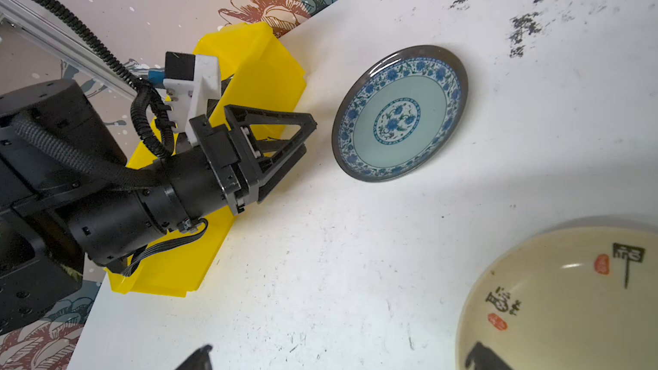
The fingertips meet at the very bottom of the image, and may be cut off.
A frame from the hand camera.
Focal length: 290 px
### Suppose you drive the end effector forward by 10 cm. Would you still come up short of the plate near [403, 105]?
yes

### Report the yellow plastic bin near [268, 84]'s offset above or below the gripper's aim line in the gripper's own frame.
It's 39 mm up.

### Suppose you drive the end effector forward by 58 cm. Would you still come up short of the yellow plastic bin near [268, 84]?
no

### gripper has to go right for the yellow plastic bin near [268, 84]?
no

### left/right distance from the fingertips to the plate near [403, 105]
63 mm right, more or less.

